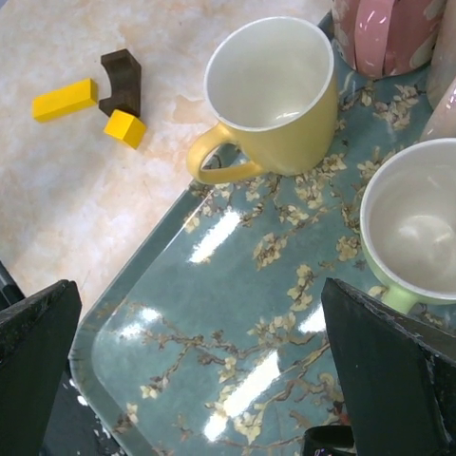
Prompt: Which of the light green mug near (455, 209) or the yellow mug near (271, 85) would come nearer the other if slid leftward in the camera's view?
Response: The light green mug

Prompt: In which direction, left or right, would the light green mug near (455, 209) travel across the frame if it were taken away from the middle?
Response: Right

